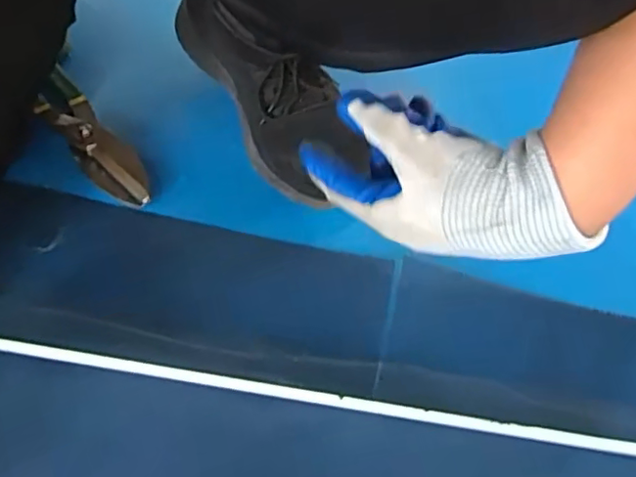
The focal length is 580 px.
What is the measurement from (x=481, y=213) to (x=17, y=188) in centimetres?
37.4

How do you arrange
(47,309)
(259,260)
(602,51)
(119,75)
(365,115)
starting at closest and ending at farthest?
(602,51) < (365,115) < (47,309) < (259,260) < (119,75)

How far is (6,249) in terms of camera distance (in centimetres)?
43.9

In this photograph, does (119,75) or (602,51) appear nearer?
(602,51)

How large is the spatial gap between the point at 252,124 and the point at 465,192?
253 millimetres

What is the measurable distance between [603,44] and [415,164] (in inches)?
4.10

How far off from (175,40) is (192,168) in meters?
0.123

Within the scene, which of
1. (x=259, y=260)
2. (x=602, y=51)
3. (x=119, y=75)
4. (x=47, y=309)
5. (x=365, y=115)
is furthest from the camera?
(x=119, y=75)

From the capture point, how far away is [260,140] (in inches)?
19.22

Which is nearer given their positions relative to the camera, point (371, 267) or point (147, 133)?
point (371, 267)

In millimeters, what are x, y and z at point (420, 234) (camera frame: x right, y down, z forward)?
(55, -3, 308)

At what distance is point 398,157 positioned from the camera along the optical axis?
30.9 centimetres

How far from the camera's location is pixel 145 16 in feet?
1.811

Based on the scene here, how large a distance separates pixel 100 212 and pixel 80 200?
20 mm

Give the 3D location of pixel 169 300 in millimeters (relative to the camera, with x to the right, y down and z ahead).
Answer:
(-112, 47, 450)

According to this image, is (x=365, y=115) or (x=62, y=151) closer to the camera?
(x=365, y=115)

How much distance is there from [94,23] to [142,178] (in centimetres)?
17.6

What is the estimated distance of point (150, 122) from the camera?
1.852 feet

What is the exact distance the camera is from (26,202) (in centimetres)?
46.8

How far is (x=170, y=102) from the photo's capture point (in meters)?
0.566

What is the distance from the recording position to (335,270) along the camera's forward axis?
1.517 feet

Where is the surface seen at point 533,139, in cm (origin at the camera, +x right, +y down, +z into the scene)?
(10.4, -4.8, 27.4)

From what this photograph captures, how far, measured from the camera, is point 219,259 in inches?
18.74
